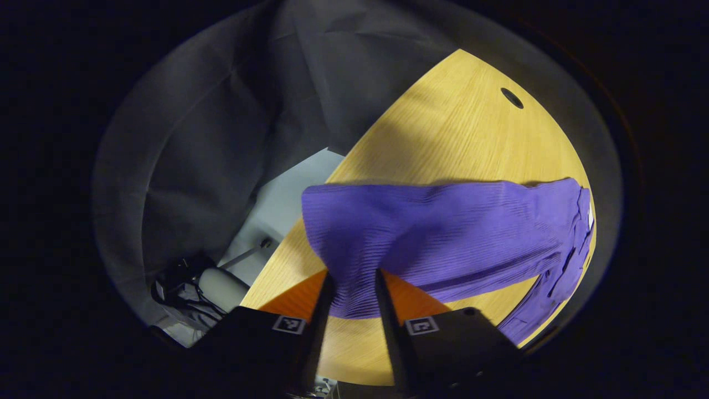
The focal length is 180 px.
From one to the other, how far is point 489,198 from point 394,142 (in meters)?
0.117

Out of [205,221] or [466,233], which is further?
[205,221]

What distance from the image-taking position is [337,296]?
0.130m

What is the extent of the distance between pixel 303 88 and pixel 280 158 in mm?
375

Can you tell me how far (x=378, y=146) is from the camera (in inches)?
6.14

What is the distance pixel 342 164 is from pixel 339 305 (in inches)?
5.55

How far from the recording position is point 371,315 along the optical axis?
0.124 meters

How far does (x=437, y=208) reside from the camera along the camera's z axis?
14.3cm

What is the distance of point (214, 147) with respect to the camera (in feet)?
1.187

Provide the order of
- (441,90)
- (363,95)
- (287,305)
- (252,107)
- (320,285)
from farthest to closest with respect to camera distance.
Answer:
(363,95)
(252,107)
(441,90)
(320,285)
(287,305)

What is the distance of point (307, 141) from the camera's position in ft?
2.419

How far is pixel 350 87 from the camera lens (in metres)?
0.467

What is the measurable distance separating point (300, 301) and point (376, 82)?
0.623m

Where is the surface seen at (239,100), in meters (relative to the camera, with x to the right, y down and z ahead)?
(-0.328, -0.338, 0.338)

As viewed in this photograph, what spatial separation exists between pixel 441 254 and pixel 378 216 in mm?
69

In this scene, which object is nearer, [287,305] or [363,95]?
[287,305]

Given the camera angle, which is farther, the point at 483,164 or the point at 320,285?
the point at 483,164

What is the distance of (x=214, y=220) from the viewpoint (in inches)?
22.17

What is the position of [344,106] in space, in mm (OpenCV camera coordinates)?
(-37, -408, 560)

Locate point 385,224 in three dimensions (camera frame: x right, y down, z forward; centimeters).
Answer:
(2.5, 1.8, 14.1)

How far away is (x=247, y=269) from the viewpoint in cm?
92.5

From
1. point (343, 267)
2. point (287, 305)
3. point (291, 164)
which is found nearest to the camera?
point (287, 305)

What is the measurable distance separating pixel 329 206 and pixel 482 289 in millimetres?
184
